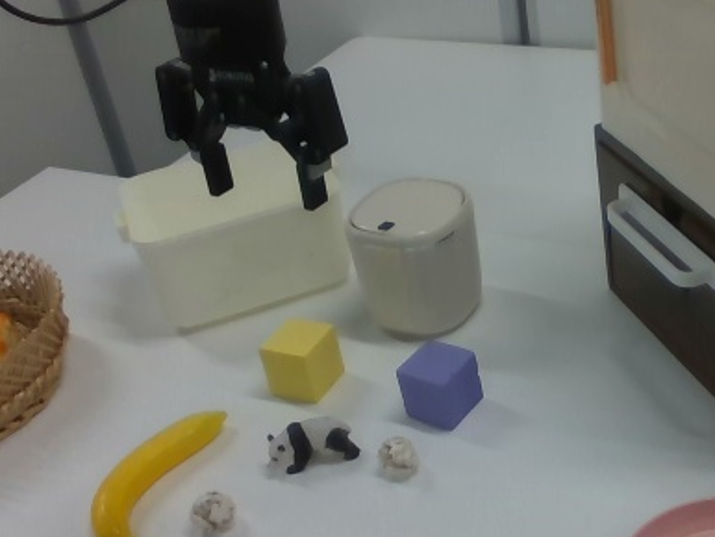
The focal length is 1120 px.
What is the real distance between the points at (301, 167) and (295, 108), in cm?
4.5
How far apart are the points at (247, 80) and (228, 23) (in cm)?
5.0
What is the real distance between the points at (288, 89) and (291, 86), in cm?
0.5
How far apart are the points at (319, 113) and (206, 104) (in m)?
0.094
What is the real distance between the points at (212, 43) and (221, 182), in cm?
13.9
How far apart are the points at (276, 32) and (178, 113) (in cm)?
11.5
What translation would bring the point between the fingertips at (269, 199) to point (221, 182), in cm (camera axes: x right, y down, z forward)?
-4.0, -1.4, 1.4
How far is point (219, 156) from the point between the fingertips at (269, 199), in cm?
5.3
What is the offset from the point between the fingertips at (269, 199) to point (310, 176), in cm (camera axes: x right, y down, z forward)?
3.8, -1.3, -4.2
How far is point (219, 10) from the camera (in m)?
0.750
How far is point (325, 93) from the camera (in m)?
0.786
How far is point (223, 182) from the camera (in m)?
0.872
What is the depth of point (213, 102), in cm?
80.8
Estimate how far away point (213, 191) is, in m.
0.866
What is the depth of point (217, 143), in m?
0.862
